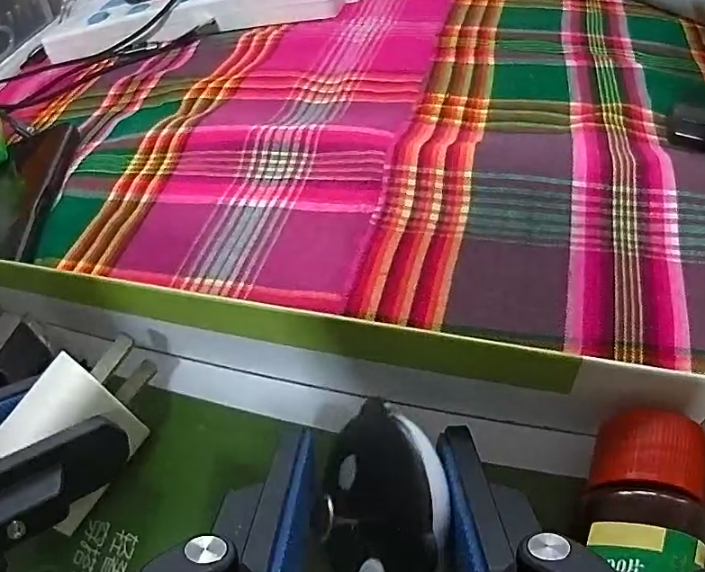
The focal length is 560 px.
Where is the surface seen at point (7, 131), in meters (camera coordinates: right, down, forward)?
(-0.208, -0.094, 0.279)

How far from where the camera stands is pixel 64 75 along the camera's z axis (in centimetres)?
35.1

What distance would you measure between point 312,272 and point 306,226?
23 millimetres

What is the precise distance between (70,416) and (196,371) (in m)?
0.041

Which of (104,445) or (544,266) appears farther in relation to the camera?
(544,266)

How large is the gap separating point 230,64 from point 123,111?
2.68 inches

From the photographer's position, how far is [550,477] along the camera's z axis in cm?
12.4

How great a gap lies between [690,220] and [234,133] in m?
0.192

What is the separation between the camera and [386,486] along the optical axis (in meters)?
0.102

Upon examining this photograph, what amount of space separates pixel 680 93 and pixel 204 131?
226 millimetres

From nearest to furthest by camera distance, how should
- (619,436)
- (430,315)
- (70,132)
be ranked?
(619,436)
(430,315)
(70,132)

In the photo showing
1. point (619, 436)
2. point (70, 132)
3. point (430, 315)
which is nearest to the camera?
point (619, 436)

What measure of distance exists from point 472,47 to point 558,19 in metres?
0.065

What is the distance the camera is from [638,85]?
0.743ft

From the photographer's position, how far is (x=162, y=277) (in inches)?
7.71

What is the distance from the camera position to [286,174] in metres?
0.220

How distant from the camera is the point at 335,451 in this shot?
0.389 feet

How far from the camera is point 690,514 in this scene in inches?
3.41

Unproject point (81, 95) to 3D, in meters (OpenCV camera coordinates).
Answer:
(-0.185, -0.130, 0.330)

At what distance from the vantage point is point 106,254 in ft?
0.692

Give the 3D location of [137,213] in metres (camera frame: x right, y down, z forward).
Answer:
(-0.093, -0.032, 0.225)

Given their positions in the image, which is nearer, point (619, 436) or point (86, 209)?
point (619, 436)
